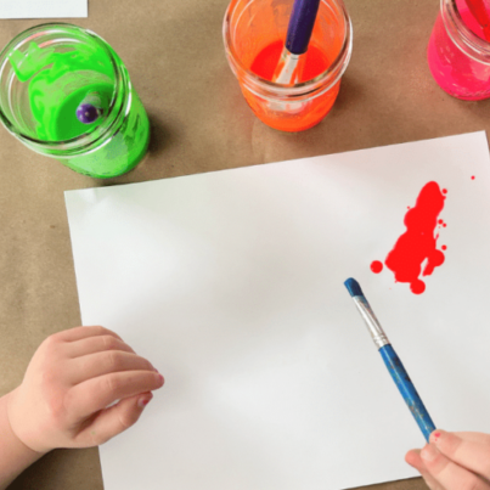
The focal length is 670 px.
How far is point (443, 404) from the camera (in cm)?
44.9
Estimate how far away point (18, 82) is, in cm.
43.0
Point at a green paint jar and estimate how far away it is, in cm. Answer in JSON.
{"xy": [60, 94], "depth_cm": 44.4}
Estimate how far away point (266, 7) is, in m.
0.433
